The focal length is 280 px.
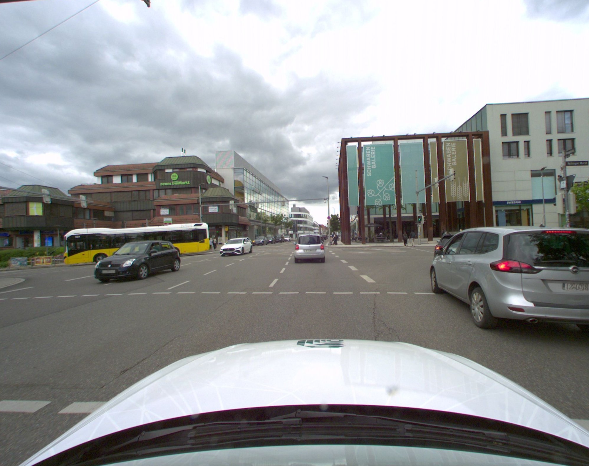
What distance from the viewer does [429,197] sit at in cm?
3273

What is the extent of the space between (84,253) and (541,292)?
3158 cm

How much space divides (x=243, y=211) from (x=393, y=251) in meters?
37.3

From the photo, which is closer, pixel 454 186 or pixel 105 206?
pixel 454 186

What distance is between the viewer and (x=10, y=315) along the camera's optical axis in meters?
6.43

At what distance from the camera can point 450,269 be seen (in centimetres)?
569

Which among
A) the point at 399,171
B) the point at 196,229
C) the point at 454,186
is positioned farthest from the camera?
the point at 399,171

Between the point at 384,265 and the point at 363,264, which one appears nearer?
the point at 384,265

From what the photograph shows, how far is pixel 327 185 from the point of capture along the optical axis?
34.9 metres

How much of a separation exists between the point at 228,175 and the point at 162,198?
20.5 metres

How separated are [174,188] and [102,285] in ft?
147

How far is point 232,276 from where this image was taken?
1070 centimetres

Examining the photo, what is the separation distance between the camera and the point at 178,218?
150 feet

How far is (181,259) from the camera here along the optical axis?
1445cm

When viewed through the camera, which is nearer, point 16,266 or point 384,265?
point 384,265

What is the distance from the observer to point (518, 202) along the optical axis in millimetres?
33219

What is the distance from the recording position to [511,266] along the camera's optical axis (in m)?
3.74

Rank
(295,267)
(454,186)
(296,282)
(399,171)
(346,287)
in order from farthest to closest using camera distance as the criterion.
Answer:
1. (399,171)
2. (454,186)
3. (295,267)
4. (296,282)
5. (346,287)

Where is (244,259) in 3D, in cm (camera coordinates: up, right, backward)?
(-165, -306, -1824)

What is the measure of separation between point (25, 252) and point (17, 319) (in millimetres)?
41166

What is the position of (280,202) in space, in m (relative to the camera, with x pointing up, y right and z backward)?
(3.79, -1.53, -35.78)

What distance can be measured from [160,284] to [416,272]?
904 centimetres

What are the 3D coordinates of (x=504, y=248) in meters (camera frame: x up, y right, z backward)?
(-0.23, 3.14, -4.01)
